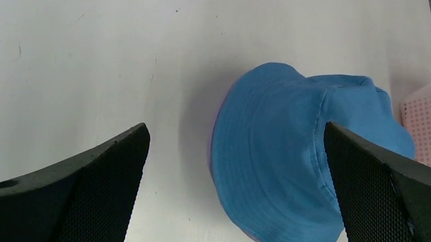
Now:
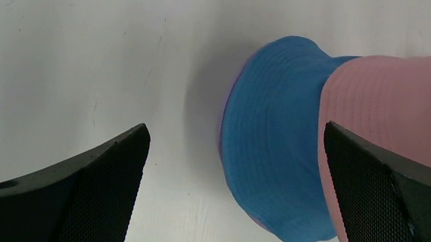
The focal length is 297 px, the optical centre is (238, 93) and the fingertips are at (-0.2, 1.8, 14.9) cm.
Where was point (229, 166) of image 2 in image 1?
[221, 186]
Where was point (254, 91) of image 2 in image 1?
[235, 115]
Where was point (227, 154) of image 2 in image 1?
[218, 175]
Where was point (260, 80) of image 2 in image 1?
[240, 104]
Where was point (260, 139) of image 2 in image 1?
[245, 158]
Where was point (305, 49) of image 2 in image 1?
[281, 73]
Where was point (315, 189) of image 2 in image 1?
[303, 200]
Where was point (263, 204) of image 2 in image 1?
[255, 219]
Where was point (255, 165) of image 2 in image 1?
[244, 183]
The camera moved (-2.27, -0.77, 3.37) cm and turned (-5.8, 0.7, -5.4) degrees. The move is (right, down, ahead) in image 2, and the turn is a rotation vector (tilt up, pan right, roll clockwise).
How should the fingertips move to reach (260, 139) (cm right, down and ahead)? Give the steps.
Match in image 1: (245, 158)
Lens distortion: small
With the camera's turn undone = (245, 158) rotated by (5.8, -0.7, 5.4) degrees = (237, 127)
Disparity in x = 237 - 260 = -23 px
Pixels from centre = 237 - 238 = -1 px
Depth = (focal length * move right - pixels from centre * move ahead) / disparity = (297 * (-2.27) - (-1) * 3.37) / (-23) = (-674.19 - (-3.37)) / (-23) = -670.82 / (-23) = 29.2 cm
Right of the camera = (x - centre x) * depth / focal length = (260 - 238) * 29.2 / 297 = 2.2 cm
Down from the camera = (y - centre y) * depth / focal length = (139 - 93) * 29.2 / 297 = 4.5 cm
From the fingertips = (right, down, depth) - fingertips = (2.2, 4.5, 29.2) - (-0.2, 1.8, 14.9) = (2.4, 2.7, 14.3) cm
If I closed now, would that point be between the fingertips? no
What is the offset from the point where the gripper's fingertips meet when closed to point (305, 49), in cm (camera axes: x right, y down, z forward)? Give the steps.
Match in image 1: (281, 73)
Lens distortion: small
With the camera's turn undone = (281, 73) rotated by (5.8, -0.7, 5.4) degrees = (281, 47)
Disparity in x = 281 - 305 = -24 px
Pixels from centre = 281 - 238 = 43 px
Depth = (focal length * move right - pixels from centre * move ahead) / disparity = (297 * (-2.27) - 43 * 3.37) / (-24) = (-674.19 - 144.91) / (-24) = -819.1 / (-24) = 34.1 cm
Right of the camera = (x - centre x) * depth / focal length = (305 - 238) * 34.1 / 297 = 7.7 cm
Down from the camera = (y - centre y) * depth / focal length = (49 - 93) * 34.1 / 297 = -5.1 cm
From the fingertips = (right, down, depth) - fingertips = (7.7, -5.1, 34.1) - (-0.2, 1.8, 14.9) = (7.9, -6.9, 19.2) cm
If I closed now, would that point be between the fingertips? no
